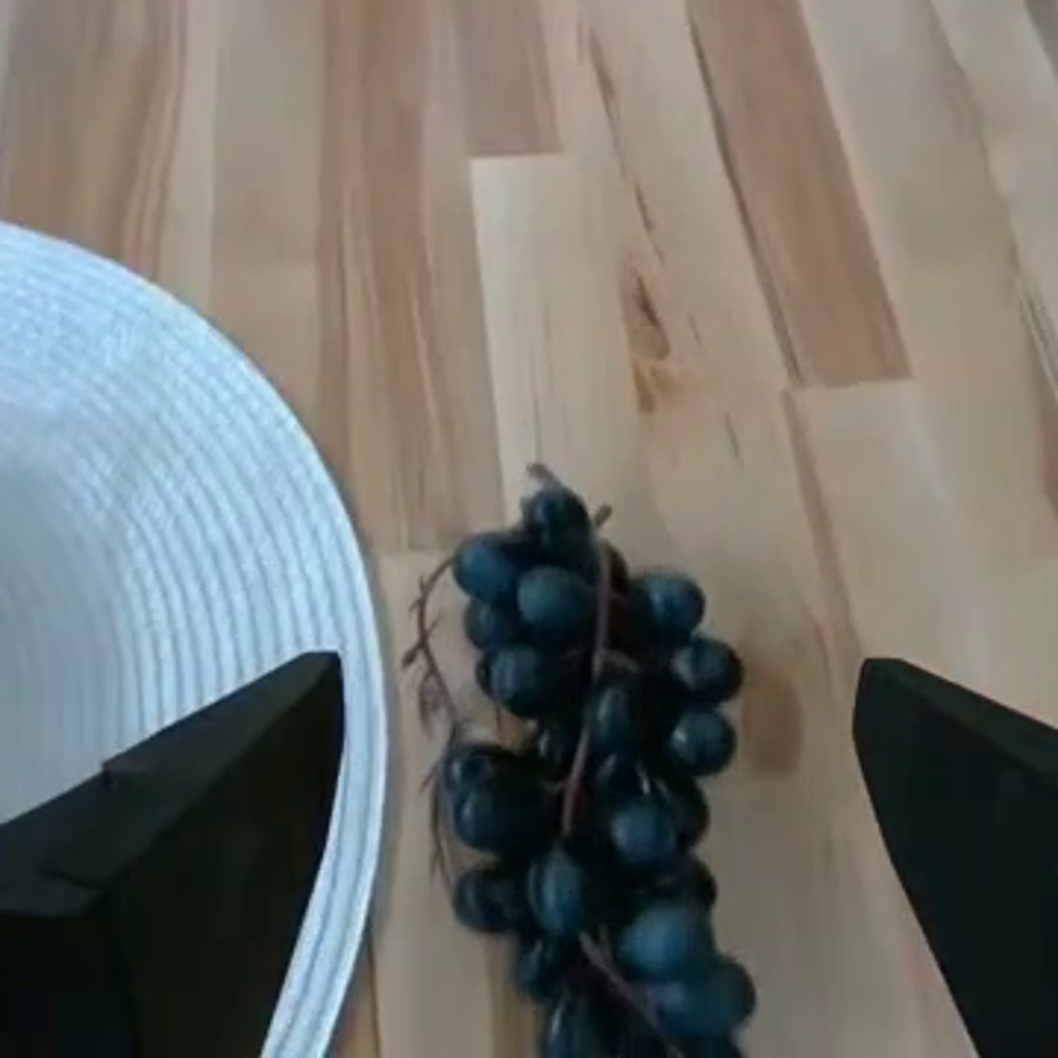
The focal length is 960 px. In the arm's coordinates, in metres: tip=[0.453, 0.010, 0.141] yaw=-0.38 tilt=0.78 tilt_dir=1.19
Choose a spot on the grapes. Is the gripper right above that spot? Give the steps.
Grapes: pixel (586, 780)
Going straight down, the gripper lands at: (580, 836)
Offset right in the image ≈ 0.002 m
Offset up in the image ≈ 0.013 m
Image right, in the arm's axes = (cos(yaw), sin(yaw)) = (cos(-0.38), sin(-0.38)) = (0.929, -0.371)
Image up, in the arm's axes = (-sin(yaw), cos(yaw)) = (0.371, 0.929)
Move = offset right × image right + offset up × image up = 0.002 × (0.929, -0.371) + 0.013 × (0.371, 0.929) = (0.007, 0.011) m
New position = tip + move = (0.453, 0.010) + (0.007, 0.011) = (0.460, 0.021) m
Length of the move = √(0.007² + 0.011²) = 0.013 m
Lined up (within 0.02 m)? 0.013 < 0.02, so yes
